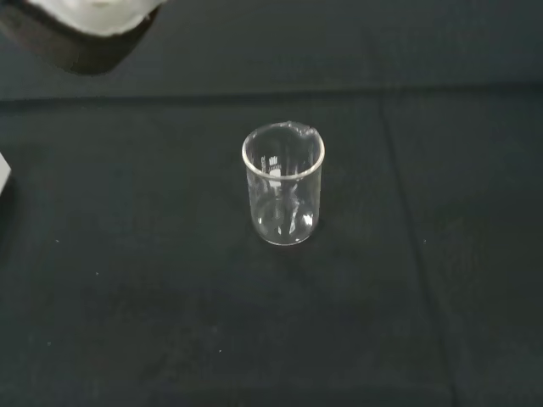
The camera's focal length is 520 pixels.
Q1. Compute the depth of the surface at (529, 333) in camera coordinates. Use centimetres. Just the number.
A1. 41.7

Q2. Give me the depth of the surface at (72, 154). Use centimetres. Just the number.
A2. 54.3

Q3. Give me the depth of the surface at (483, 387). Use centimetres. Just the number.
A3. 39.0

Q4. Would you say the surface at (64, 159) or the surface at (109, 387) is farther from the camera?
A4. surface at (64, 159)

Q5. Please determine how far apart the surface at (109, 387) and the surface at (529, 333) are. Use centimetres. Just the number.
A5. 32.8

Q6. Checking: how far is the surface at (239, 335) from my camera right now? Use centimetres. Just the number.
A6. 41.5

Q7. So how far away from us is the surface at (177, 103) in this picture? Use centimetres. Just the number.
A7. 59.6

